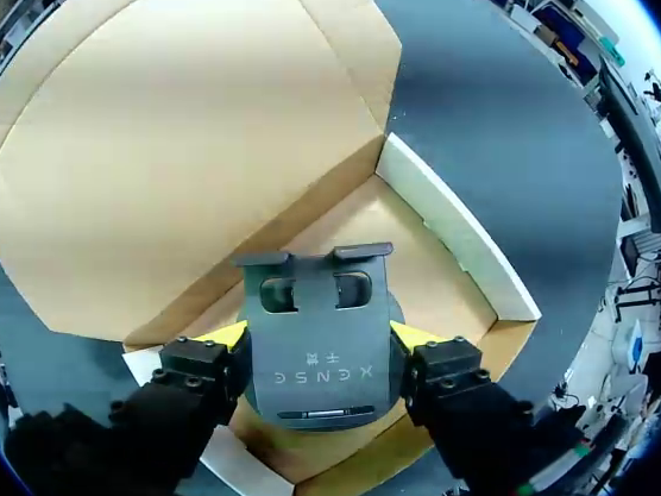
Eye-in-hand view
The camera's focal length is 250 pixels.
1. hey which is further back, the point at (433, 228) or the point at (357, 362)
The point at (433, 228).
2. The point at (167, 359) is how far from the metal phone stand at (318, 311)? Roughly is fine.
6 centimeters.
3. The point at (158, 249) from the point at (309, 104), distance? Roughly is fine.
9 centimeters.
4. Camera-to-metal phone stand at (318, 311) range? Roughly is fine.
9 centimeters.
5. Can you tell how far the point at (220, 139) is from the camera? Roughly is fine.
9 centimeters.
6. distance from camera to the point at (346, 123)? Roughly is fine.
11 centimeters.
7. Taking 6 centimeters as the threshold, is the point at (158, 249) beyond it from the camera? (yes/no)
Yes.
